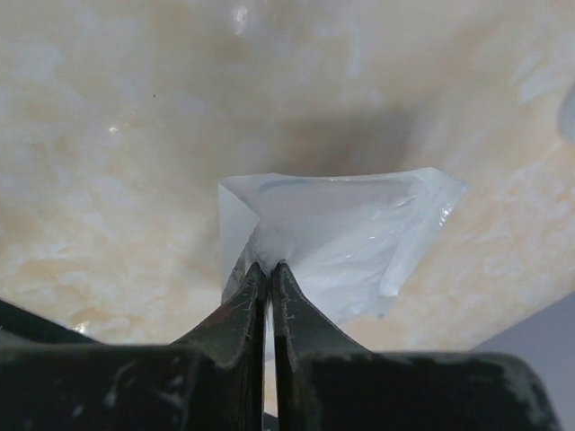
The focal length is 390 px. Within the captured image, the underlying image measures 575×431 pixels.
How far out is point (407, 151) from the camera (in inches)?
6.91

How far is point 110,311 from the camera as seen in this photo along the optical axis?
19.0 centimetres

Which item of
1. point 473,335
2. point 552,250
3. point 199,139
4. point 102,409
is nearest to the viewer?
point 102,409

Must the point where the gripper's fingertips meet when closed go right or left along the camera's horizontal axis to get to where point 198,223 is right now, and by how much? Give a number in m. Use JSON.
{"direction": "left", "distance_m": 0.033}

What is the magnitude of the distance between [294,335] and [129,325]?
0.150 metres

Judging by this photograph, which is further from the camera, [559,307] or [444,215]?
[559,307]

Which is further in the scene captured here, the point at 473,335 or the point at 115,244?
the point at 473,335

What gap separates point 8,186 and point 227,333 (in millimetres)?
112

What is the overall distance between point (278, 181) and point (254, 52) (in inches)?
1.77

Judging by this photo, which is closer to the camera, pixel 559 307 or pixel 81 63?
pixel 81 63

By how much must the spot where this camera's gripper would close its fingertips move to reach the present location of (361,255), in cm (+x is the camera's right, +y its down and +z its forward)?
(3.6, -0.5, 1.0)

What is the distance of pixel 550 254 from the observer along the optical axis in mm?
259

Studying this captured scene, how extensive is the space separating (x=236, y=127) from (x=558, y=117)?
0.153m

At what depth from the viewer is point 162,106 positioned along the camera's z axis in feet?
0.446

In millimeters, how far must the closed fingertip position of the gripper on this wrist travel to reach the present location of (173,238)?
52

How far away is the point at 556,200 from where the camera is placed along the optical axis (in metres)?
0.225

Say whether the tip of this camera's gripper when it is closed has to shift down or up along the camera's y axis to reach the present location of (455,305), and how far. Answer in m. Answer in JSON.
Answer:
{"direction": "down", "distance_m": 0.041}

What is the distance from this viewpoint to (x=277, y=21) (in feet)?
0.421

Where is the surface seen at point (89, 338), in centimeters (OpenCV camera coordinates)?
(-10.4, 6.4, 19.9)

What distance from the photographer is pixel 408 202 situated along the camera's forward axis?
0.486ft

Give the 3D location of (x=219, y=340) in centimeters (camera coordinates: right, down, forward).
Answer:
(-1.4, 2.5, 7.7)

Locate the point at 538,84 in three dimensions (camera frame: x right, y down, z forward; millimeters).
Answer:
(110, -57, 171)

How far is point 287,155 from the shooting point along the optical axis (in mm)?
161

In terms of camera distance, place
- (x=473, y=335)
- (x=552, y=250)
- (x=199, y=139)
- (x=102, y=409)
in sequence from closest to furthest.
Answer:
1. (x=102, y=409)
2. (x=199, y=139)
3. (x=552, y=250)
4. (x=473, y=335)

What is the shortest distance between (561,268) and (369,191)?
8.44 inches

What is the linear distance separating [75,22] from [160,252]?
9.7 centimetres

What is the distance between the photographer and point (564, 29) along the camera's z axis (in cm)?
15.7
